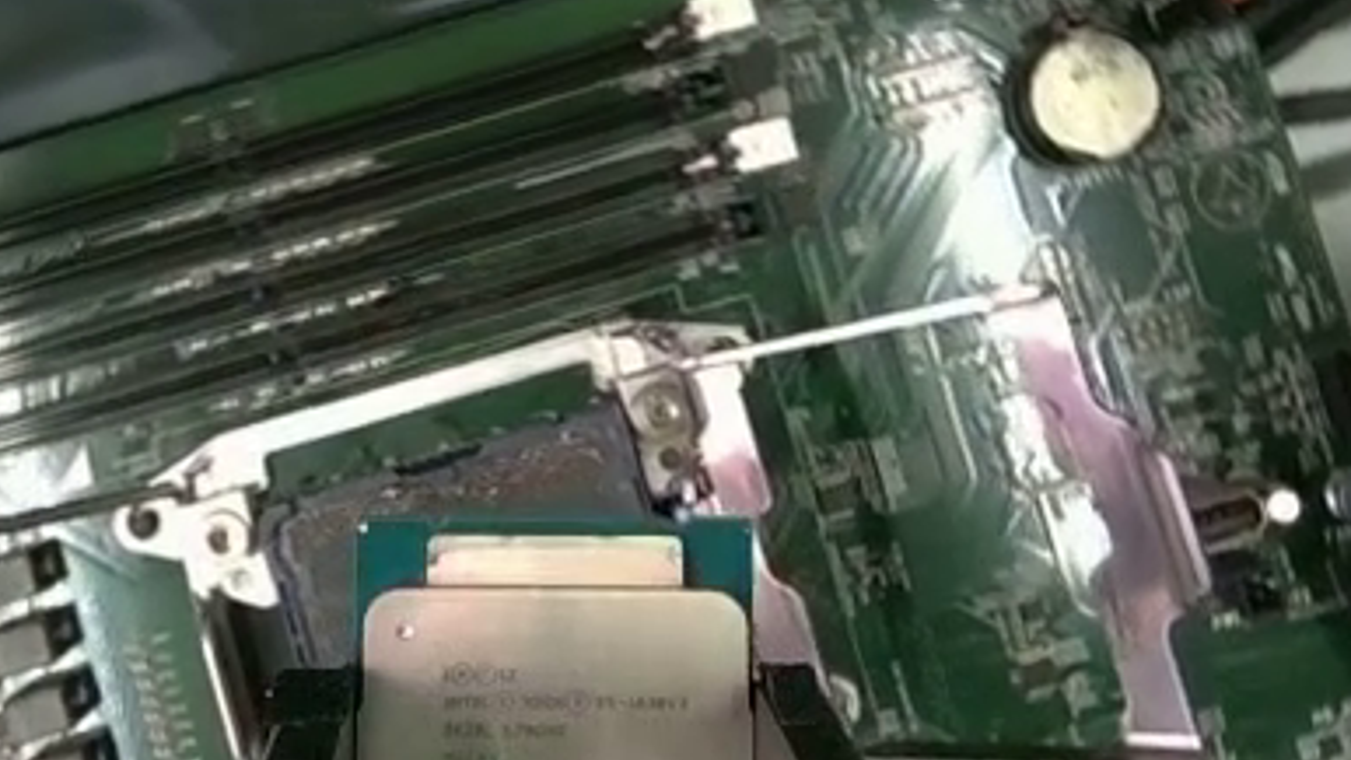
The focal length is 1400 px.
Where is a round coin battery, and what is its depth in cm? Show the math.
Pixel: (1079, 85)
Edges: (999, 94), (1163, 94)
Span in the image = 1163 - 999 = 164 px
Physical span ≈ 2.4 cm
Distance from the camera = focal length * physical span / span in the image = 1400 * 2.4 / 164 = 20.5 cm
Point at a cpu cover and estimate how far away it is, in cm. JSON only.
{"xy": [1104, 474], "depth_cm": 16.7}
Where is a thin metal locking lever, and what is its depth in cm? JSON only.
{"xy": [890, 323], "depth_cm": 21.7}
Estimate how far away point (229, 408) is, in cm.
21.7
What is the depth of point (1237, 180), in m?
0.218
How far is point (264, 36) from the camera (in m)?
0.203
